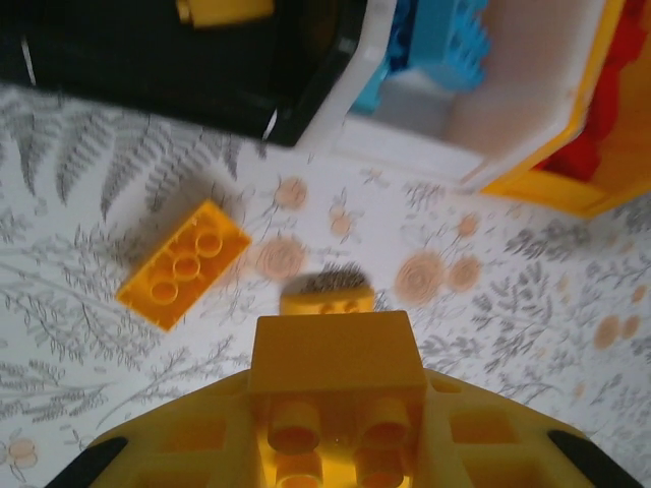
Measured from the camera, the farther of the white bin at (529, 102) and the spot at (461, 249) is the spot at (461, 249).
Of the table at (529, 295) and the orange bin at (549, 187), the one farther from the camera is the table.
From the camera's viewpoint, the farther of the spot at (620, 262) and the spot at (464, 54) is the spot at (620, 262).
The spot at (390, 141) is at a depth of 19.9 cm.
